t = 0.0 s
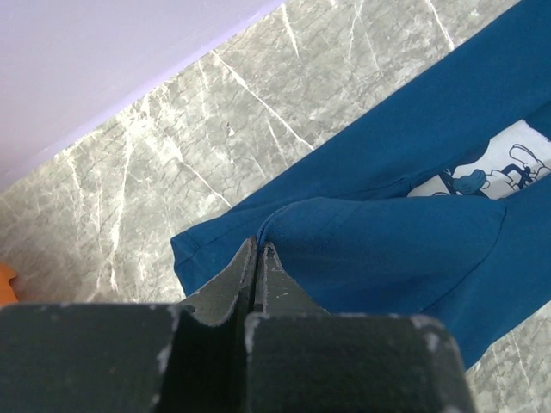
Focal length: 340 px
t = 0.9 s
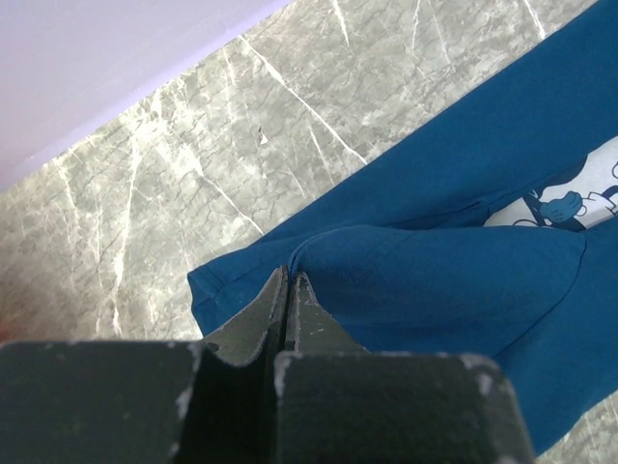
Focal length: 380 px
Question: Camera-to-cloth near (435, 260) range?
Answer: 24.3 cm.

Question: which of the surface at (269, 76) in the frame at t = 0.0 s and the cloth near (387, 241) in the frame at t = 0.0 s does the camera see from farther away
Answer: The surface at (269, 76) in the frame at t = 0.0 s.

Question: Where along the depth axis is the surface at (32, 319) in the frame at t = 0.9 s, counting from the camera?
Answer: 30.8 cm.

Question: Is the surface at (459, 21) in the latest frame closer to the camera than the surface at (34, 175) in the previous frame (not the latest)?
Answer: Yes.

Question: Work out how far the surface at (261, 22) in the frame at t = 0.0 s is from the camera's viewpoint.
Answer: 36.3 cm.

